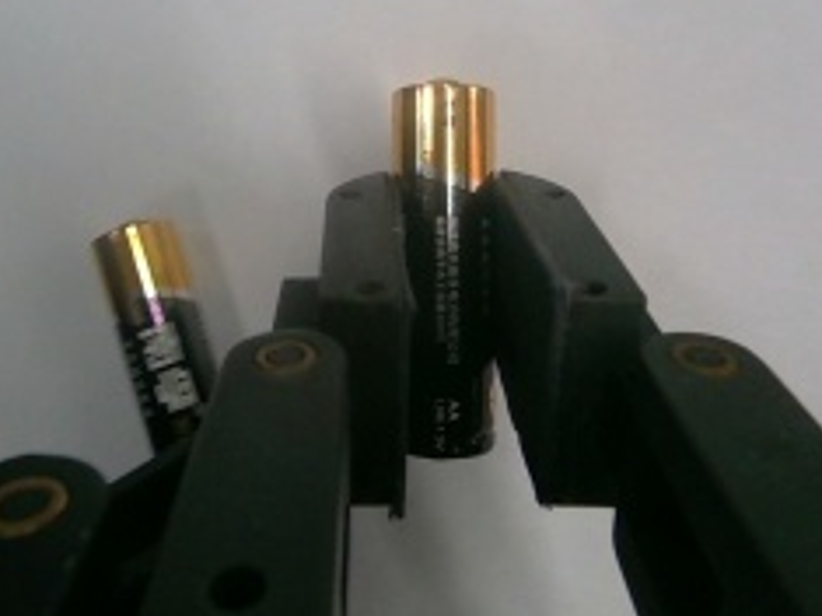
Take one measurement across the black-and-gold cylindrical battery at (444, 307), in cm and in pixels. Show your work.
Physical span ≈ 5.0 cm
Opposite edges: (444, 82), (444, 456)
Span in the image = 456 − 82 = 374 px
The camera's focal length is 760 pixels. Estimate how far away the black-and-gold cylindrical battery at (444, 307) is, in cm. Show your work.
Depth = focal length × physical span ÷ span in the image = 760 × 5.0 ÷ 374 = 10.2 cm
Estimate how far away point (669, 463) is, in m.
0.062
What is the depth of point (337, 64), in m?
0.142
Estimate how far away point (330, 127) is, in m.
0.140
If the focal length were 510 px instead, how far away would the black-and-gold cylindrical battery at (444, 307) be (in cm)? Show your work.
Depth = focal length × physical span ÷ span in the image = 510 × 5.0 ÷ 374 = 6.8 cm
